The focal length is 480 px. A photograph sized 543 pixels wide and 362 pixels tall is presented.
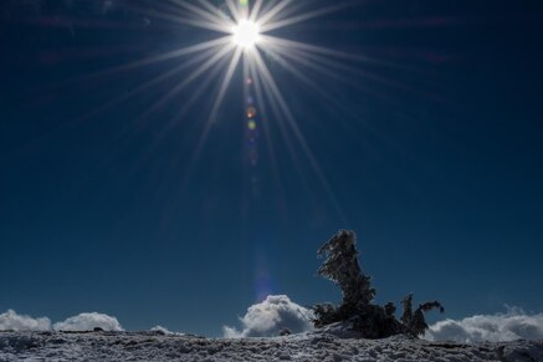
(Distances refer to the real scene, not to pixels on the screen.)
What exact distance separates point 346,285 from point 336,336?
8606 mm

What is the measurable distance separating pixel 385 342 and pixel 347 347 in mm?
2455

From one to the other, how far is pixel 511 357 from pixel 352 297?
1393cm

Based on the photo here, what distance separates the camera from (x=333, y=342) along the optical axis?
19.4m

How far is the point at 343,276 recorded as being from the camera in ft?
103

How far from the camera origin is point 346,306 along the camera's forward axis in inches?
1217

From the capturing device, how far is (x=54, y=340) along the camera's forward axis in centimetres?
1802

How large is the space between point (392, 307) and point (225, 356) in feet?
53.8

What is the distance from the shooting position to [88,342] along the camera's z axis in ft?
59.7

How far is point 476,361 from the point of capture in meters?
17.3

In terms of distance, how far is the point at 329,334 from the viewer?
2346 centimetres

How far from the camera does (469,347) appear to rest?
752 inches

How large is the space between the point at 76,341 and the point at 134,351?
2784 millimetres

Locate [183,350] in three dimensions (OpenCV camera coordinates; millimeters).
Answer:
(-3386, 6524, 17804)

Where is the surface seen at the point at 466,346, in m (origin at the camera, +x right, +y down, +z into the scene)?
(8.07, 6.90, 19.56)

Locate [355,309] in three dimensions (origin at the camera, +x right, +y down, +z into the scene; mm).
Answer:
(5456, 8365, 30508)

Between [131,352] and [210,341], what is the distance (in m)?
3.56

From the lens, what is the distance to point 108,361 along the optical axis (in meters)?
15.8
